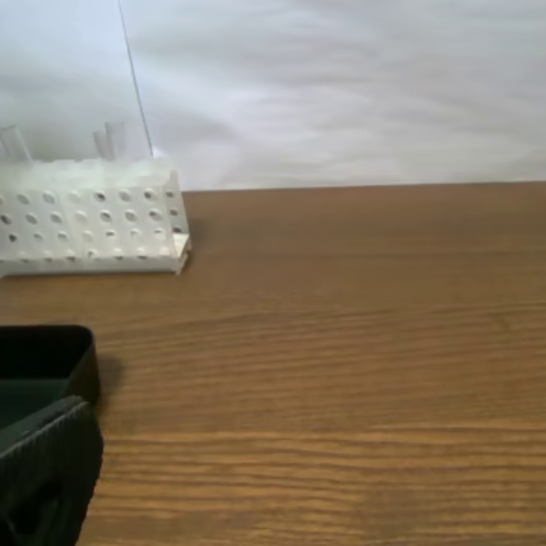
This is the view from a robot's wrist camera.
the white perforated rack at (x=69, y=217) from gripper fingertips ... 42.3 centimetres
